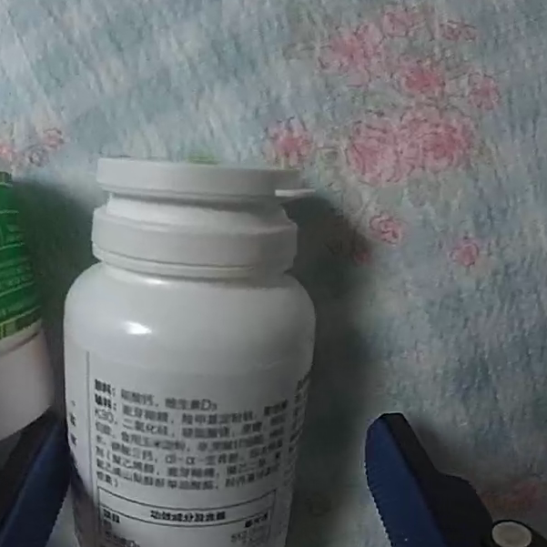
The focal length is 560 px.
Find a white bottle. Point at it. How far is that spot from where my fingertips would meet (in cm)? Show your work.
Where the fingertips would meet: pixel (217, 436), depth ≈ 12.9 cm
White bottle: pixel (191, 331), depth ≈ 9.0 cm
Ahead = object depth − fingertip depth = 9.0 − 12.9 = -3.9 cm
Right of the fingertips ≈ -0.5 cm
Down from the fingertips ≈ -2.9 cm
Straight-line distance = √(ahead² + right² + down²) = √((-3.9)² + (-0.5)² + (-2.9)²) = 4.9 cm
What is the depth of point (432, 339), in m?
0.122
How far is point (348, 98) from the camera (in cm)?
11.6
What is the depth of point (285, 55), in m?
0.116
